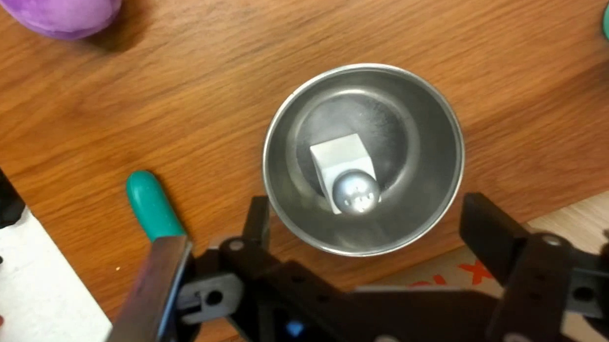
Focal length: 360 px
Find the silver knob and give the pixel. Not visible? Then just say unknown. (357, 192)
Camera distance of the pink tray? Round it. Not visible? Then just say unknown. unknown
